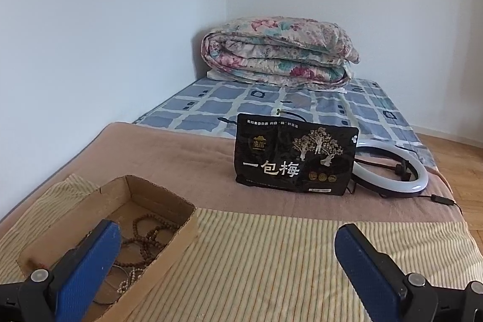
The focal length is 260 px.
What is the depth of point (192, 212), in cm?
38.8
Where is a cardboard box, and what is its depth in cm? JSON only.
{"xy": [126, 198], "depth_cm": 45.9}
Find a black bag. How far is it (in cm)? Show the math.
Position in the image: (292, 155)
Opposite edges: (235, 147), (353, 163)
Apparent size = √((353 - 235)² + (163 - 147)²) = 119 px
Actual size ≈ 23.4 cm
Depth = focal length · actual size / apparent size = 260 · 23.4 / 119 = 51.1 cm
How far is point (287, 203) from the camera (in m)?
0.484
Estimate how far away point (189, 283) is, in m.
0.328
